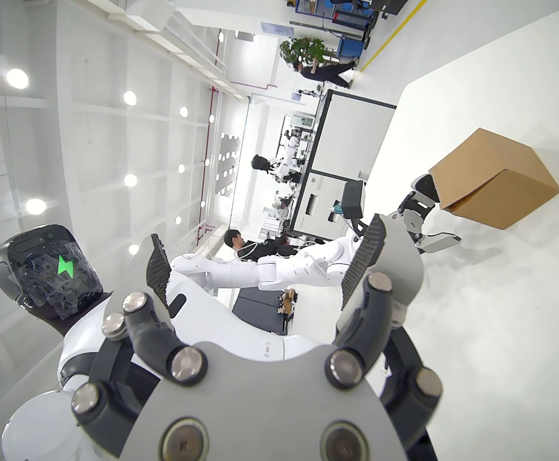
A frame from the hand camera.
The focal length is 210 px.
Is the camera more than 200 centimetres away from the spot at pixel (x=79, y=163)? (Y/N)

Y

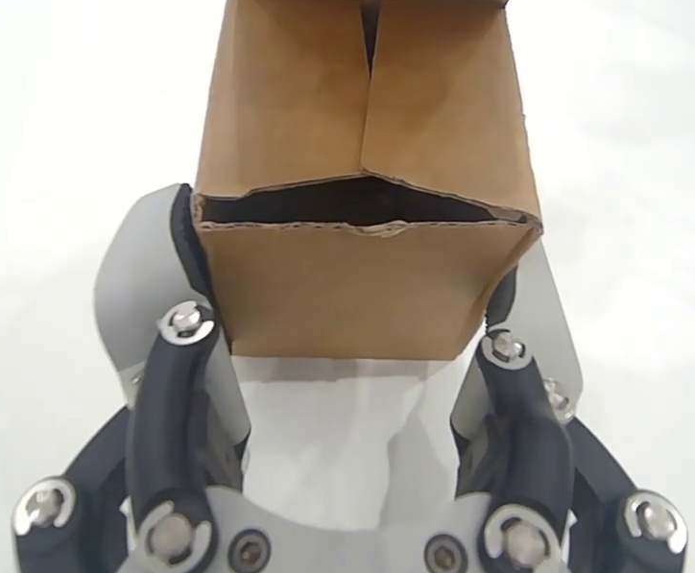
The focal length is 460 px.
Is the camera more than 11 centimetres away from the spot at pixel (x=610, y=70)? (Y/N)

Y

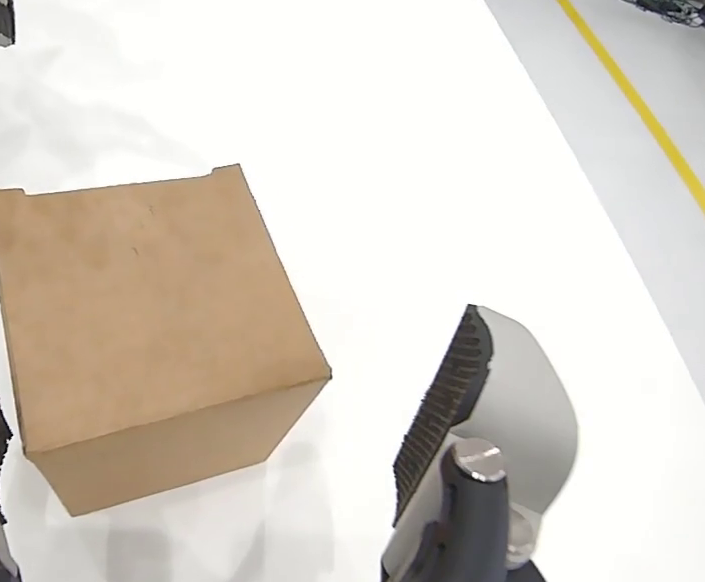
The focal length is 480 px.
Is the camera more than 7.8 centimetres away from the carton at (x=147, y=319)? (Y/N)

Y

